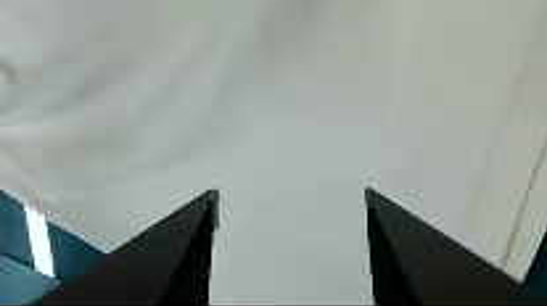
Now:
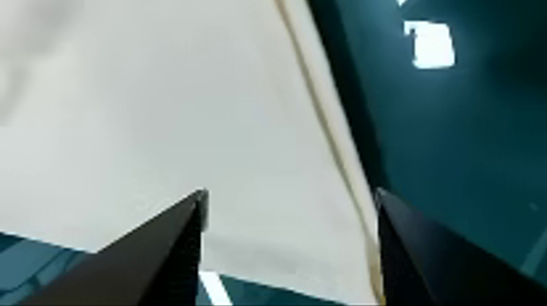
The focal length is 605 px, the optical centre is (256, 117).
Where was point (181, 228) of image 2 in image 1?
on the gripper
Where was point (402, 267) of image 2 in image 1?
on the gripper
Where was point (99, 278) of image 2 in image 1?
on the gripper
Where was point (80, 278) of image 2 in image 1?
on the gripper
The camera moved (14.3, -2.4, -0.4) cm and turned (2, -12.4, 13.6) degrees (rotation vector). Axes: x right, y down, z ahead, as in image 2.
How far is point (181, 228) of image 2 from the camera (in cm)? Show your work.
Match in image 1: it moves with the camera, so can't triangulate
Depth by eye: about 14.0 cm
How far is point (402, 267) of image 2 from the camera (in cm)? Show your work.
Match in image 1: it moves with the camera, so can't triangulate
Depth by eye: about 14.4 cm
